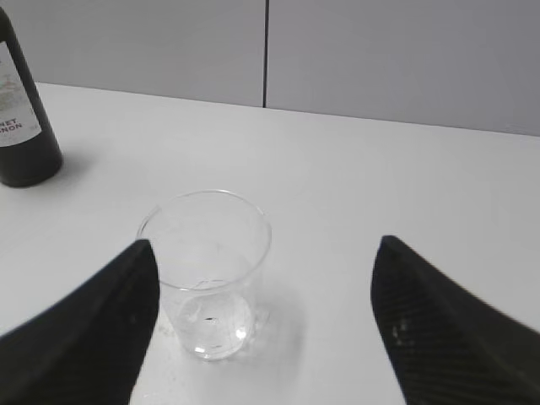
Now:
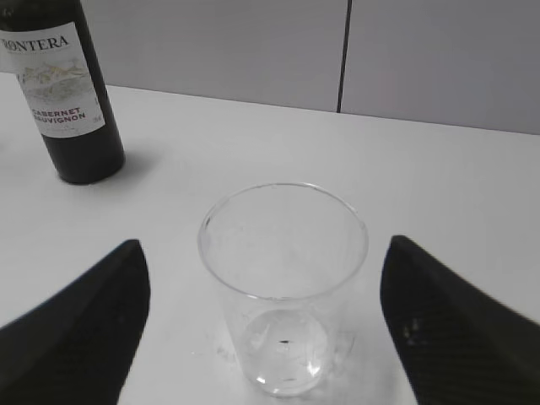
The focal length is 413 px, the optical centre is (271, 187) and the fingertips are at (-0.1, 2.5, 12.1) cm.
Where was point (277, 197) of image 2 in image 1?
[202, 203]
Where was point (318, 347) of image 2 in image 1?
[238, 319]
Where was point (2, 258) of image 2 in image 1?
out of view
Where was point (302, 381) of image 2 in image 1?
[228, 347]
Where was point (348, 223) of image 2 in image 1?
[256, 223]
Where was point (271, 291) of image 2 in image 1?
[203, 274]
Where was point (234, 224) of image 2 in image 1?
[167, 226]
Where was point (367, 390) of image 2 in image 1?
[280, 348]
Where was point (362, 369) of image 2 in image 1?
[277, 332]
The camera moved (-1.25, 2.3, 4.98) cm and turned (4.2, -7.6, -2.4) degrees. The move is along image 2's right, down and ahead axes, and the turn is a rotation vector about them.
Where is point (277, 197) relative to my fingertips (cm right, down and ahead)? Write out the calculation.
Match in image 1: (202, 203)
Lens distortion: small
With the camera's turn undone = (202, 203) rotated by (-4.2, 7.6, 2.4) degrees = (256, 231)
Disparity in y = 231 − 197 = 34 px
Pixels from centre = 231 − 187 = 44 px
Depth = (focal length × move down − pixels from centre × move ahead) ÷ disparity = (413 × 2.3 − 44 × 4.98) ÷ 34 = (949.9 − 219.12) ÷ 34 = 730.78 ÷ 34 = 21.5 cm
Right of the camera = (x − centre x) × depth ÷ focal length = (277 − 271) × 21.5 ÷ 413 = 0.3 cm
Down from the camera = (y − centre y) × depth ÷ focal length = (197 − 187) × 21.5 ÷ 413 = 0.5 cm
Offset = (right, down, depth) − fingertips = (0.3, 0.5, 21.5) − (-0.1, 2.5, 12.1) = (0.4, -2.0, 9.4) cm
Is that point where the fingertips would close? no
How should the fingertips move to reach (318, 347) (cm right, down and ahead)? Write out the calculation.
Match in image 1: (238, 319)
Lens distortion: small
With the camera's turn undone = (238, 319) rotated by (-4.2, 7.6, 2.4) degrees = (286, 352)
Disparity in x = 286 − 318 = -32 px
Pixels from centre = 286 − 271 = 15 px
Depth = (focal length × move right − pixels from centre × move ahead) ÷ disparity = (413 × (-1.25) − 15 × 4.98) ÷ (-32) = (-516.25 − 74.7) ÷ (-32) = -590.95 ÷ (-32) = 18.5 cm
Right of the camera = (x − centre x) × depth ÷ focal length = (318 − 271) × 18.5 ÷ 413 = 2.1 cm
Down from the camera = (y − centre y) × depth ÷ focal length = (347 − 187) × 18.5 ÷ 413 = 7.2 cm
Offset = (right, down, depth) − fingertips = (2.1, 7.2, 18.5) − (-0.1, 2.5, 12.1) = (2.2, 4.7, 6.4) cm
Is that point where the fingertips would close? no
